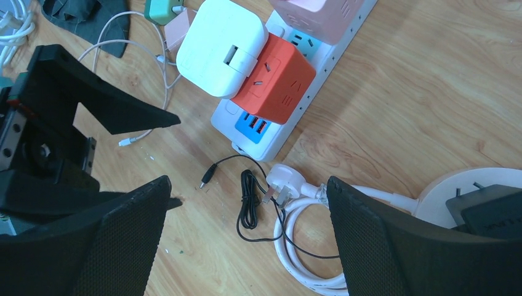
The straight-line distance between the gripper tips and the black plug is 17.4 centimetres.
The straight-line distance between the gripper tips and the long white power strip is 11.2 centimetres.
